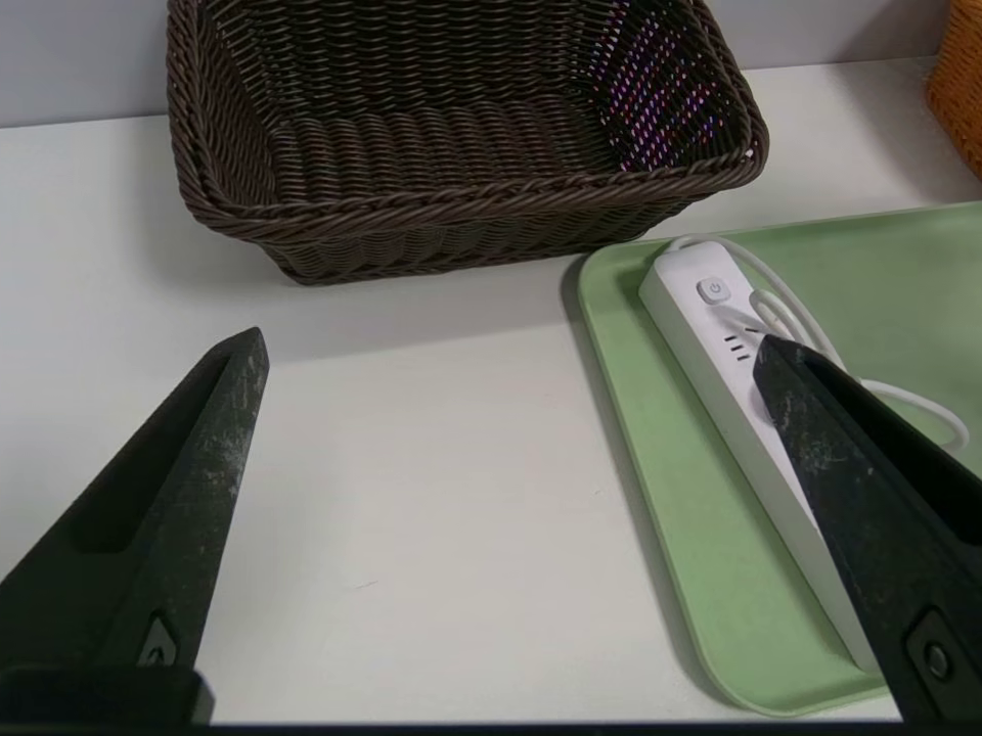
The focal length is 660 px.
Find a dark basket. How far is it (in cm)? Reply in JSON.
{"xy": [420, 136], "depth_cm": 44.8}
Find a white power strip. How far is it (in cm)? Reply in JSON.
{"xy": [698, 289], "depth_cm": 37.3}
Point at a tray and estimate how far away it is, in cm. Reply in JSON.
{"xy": [893, 274], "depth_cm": 42.7}
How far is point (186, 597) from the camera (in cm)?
8.3
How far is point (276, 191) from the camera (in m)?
0.413
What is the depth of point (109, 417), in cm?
34.9
